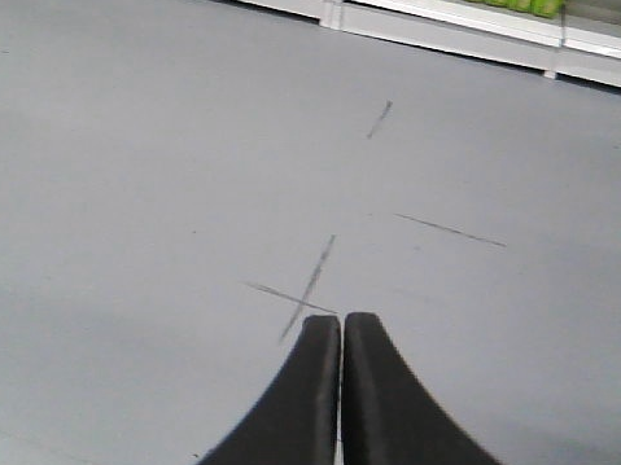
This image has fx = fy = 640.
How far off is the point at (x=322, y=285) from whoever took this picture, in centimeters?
~145.1 centimeters
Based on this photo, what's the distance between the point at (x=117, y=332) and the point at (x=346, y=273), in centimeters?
~51.2 centimeters
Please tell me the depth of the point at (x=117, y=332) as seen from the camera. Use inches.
~50.7 inches
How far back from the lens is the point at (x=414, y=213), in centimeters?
~171.0 centimeters
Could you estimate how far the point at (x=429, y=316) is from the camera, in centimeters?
~141.0 centimeters
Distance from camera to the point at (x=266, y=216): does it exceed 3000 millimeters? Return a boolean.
False
